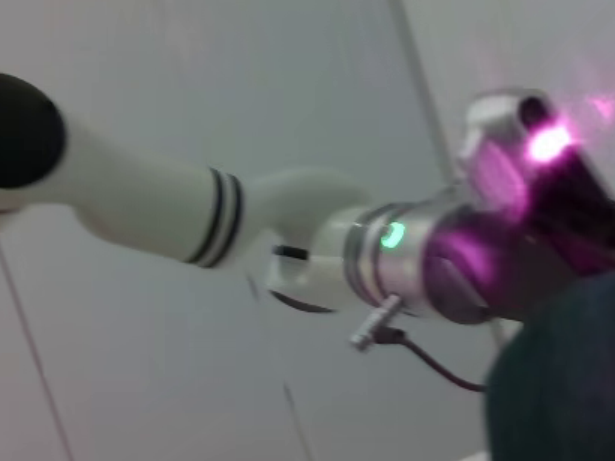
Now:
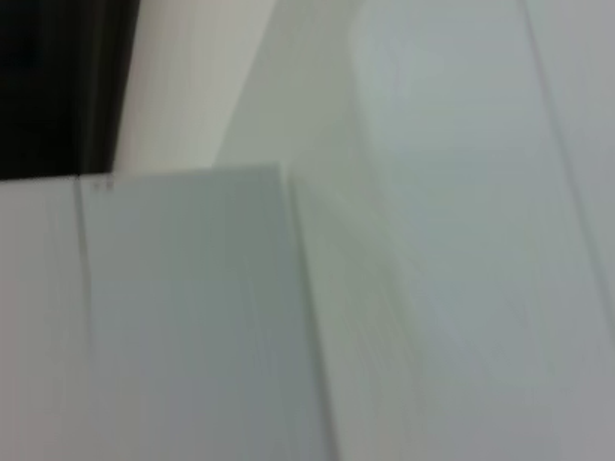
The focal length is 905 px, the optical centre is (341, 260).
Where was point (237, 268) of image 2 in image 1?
out of view
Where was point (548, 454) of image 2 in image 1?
out of view
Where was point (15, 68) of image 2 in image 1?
out of view
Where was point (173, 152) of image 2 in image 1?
out of view
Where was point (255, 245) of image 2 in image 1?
out of view
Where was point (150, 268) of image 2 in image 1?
out of view
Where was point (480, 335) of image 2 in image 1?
out of view
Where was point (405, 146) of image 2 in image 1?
out of view
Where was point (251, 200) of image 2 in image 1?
out of view
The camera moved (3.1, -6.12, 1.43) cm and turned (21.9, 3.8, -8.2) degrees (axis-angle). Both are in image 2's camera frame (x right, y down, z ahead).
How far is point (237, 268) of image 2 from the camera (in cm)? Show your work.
Match in image 1: out of view, so can't triangulate
Depth ≈ 158.3 cm
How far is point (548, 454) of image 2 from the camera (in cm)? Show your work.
Match in image 1: out of view, so can't triangulate
Depth ≈ 88.0 cm
